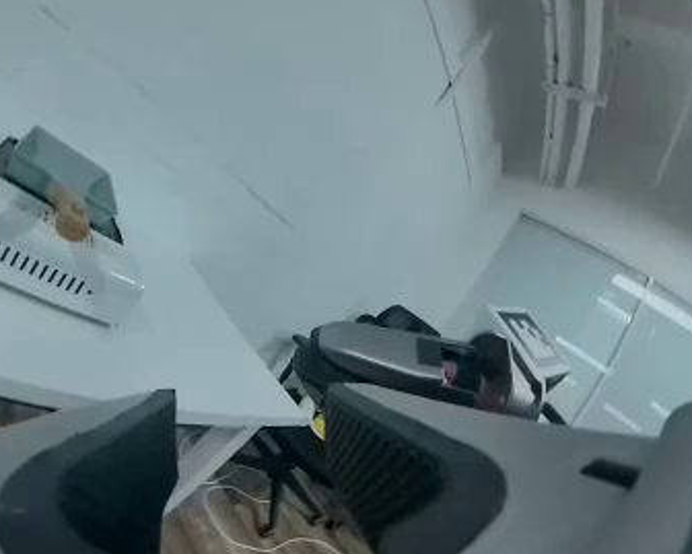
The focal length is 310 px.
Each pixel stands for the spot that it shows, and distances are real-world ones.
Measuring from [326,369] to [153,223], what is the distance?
0.793 metres

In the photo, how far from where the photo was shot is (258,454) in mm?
1449

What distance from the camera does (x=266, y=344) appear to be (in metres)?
1.413

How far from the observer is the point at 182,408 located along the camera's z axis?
1.073 feet

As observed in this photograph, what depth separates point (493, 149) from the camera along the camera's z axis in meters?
2.256

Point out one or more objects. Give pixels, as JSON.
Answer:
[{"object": "pan", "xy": [56, 171]}]

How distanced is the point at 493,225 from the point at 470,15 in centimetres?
156.4

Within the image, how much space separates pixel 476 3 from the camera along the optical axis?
4.415 feet

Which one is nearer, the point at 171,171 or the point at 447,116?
the point at 171,171

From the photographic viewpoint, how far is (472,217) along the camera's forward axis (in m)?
2.487

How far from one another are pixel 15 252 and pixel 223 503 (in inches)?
54.79

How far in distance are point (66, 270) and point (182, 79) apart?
0.626m

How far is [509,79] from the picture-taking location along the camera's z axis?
6.538ft

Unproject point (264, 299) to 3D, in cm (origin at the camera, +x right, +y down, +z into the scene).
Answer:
(-32.5, 9.7, 124.4)

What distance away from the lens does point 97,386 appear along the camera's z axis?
0.241 m

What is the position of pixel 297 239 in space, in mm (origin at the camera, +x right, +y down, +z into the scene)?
(-184, -144, 1208)

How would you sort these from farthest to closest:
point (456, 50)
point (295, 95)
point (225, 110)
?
point (456, 50)
point (295, 95)
point (225, 110)

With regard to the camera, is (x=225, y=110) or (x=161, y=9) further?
(x=225, y=110)
